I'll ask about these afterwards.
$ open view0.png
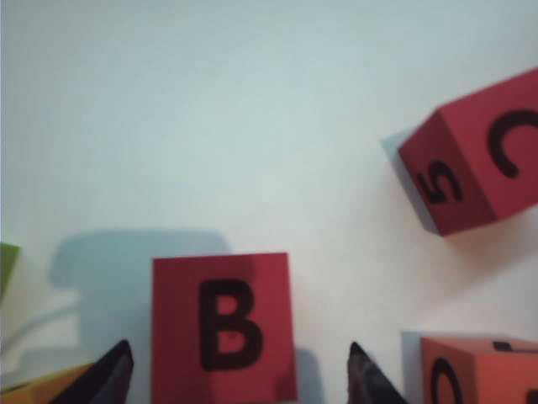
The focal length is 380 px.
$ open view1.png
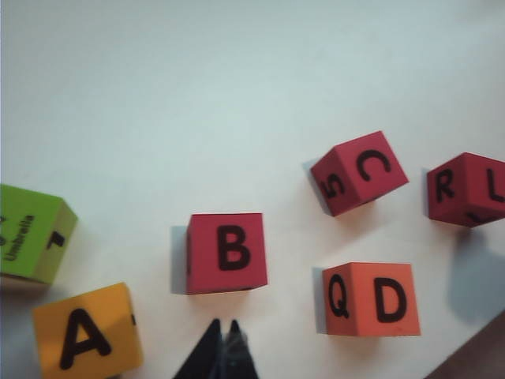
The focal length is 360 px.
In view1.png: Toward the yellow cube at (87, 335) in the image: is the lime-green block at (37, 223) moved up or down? down
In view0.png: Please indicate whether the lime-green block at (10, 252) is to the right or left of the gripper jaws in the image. left
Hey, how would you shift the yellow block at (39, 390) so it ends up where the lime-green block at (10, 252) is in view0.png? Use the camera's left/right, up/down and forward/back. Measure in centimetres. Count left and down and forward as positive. [+4.4, -4.3, +4.9]
